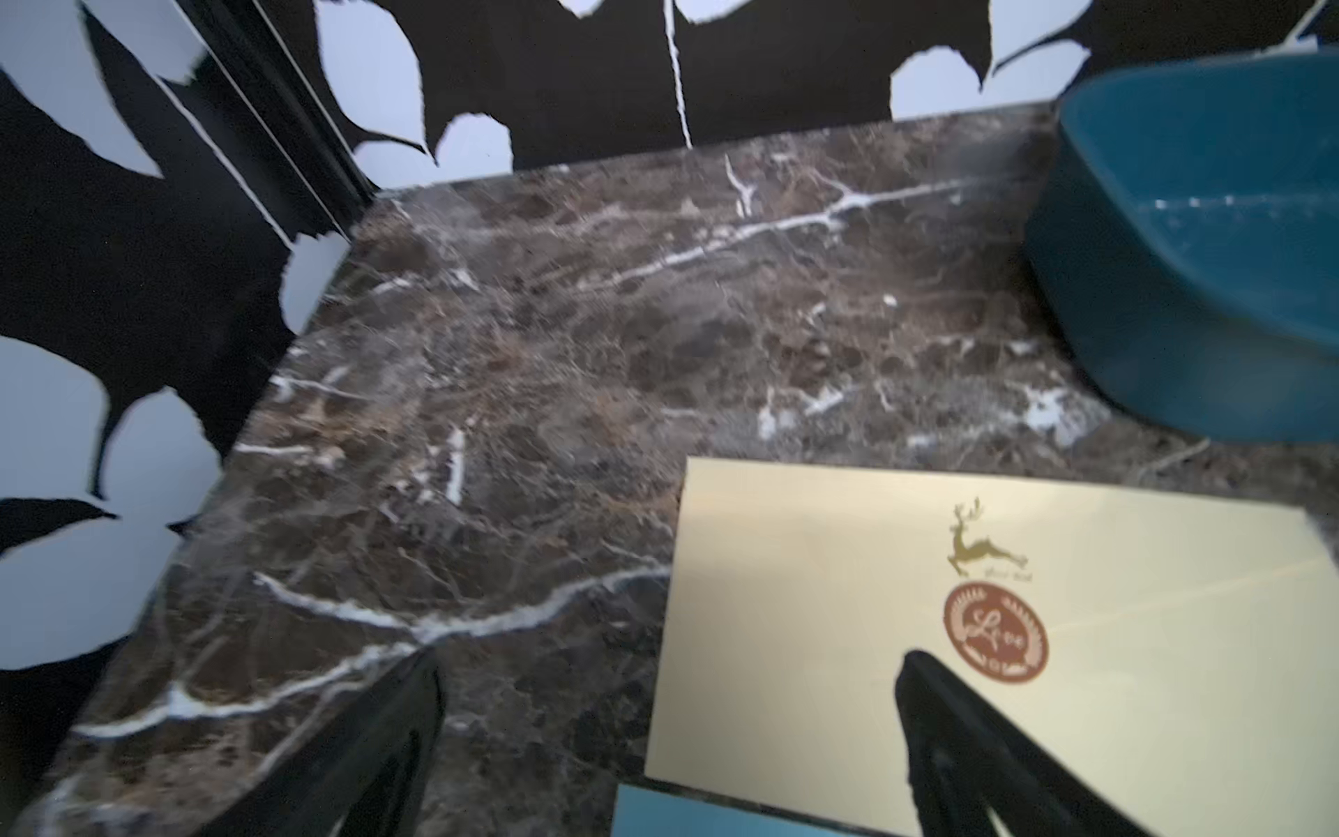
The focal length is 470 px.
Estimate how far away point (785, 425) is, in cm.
21.3
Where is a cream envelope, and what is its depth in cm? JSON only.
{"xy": [1151, 652], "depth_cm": 14.9}
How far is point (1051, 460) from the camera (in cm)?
18.8
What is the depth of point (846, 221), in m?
0.286
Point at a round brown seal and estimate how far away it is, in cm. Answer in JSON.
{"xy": [992, 626], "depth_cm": 15.9}
